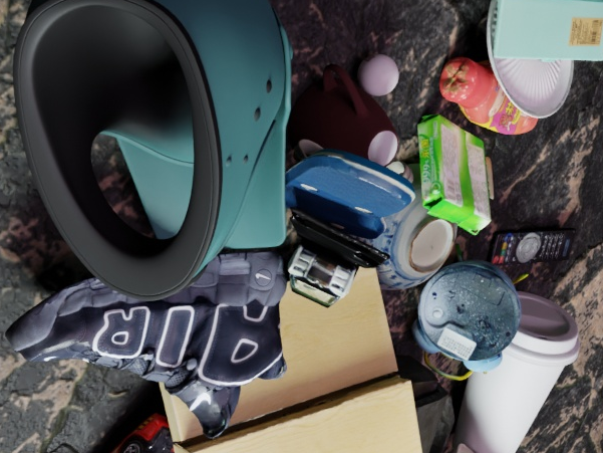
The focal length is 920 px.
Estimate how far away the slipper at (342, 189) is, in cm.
79.4
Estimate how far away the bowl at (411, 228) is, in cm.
100.6
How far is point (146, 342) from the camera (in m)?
0.73
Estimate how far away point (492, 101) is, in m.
0.97
